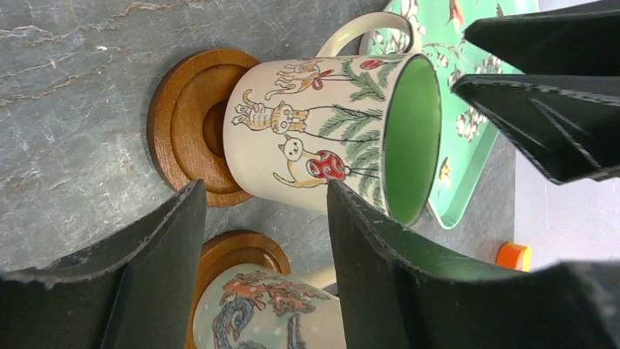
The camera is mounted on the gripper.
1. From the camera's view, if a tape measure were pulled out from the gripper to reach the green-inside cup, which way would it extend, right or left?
right
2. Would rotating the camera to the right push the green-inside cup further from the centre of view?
no
